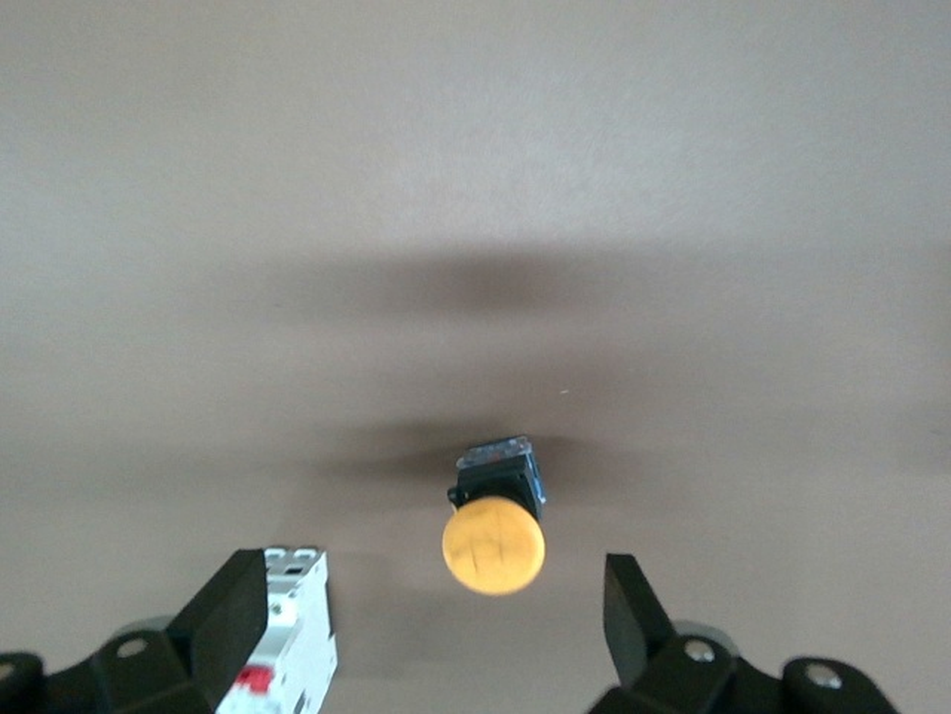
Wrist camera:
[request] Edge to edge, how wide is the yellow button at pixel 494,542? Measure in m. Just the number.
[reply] 0.039
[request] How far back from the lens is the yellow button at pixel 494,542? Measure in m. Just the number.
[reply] 0.216
